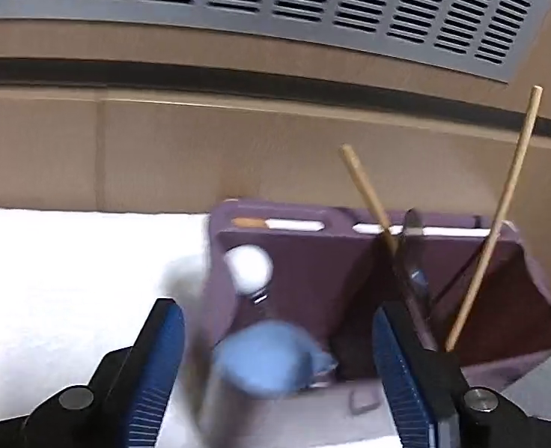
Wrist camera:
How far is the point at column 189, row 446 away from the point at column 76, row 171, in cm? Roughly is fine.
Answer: 19 cm
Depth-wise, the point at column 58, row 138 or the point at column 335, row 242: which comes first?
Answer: The point at column 335, row 242
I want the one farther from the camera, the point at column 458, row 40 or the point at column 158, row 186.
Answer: The point at column 158, row 186
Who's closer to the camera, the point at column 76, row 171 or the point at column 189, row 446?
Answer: The point at column 189, row 446
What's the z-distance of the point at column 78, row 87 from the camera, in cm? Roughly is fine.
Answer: 26 cm
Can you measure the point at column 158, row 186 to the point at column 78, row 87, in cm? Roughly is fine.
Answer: 9 cm
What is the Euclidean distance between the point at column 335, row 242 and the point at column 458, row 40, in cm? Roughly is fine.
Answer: 17 cm
